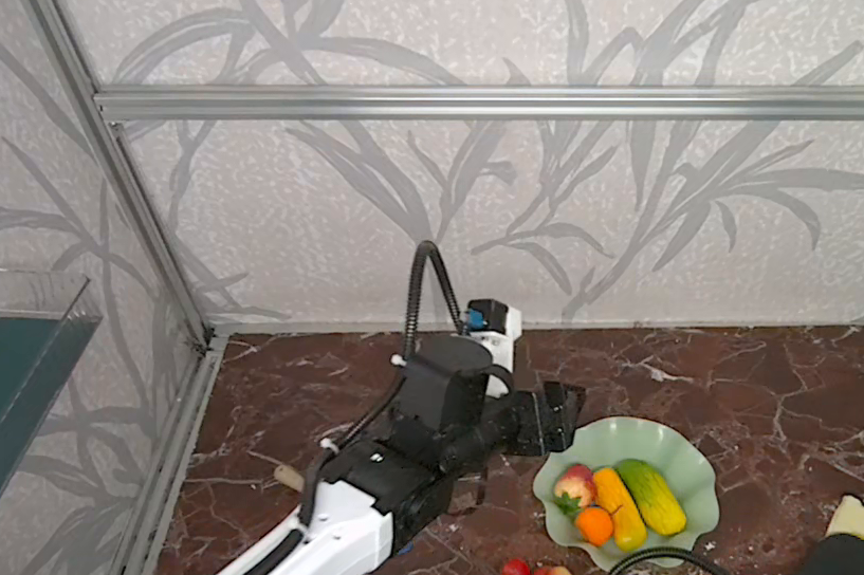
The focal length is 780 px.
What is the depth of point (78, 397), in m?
0.969
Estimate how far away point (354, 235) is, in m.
1.141
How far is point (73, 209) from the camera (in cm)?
95.1
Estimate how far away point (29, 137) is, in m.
0.870
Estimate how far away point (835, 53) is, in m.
0.943
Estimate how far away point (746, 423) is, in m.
1.123
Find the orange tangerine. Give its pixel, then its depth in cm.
(593, 524), 97.5 cm
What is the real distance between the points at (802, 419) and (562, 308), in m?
0.405
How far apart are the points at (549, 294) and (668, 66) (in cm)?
39.3
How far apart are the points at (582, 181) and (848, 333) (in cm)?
50.7
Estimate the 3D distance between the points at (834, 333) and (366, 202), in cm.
75.0
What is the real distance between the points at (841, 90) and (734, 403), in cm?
44.1
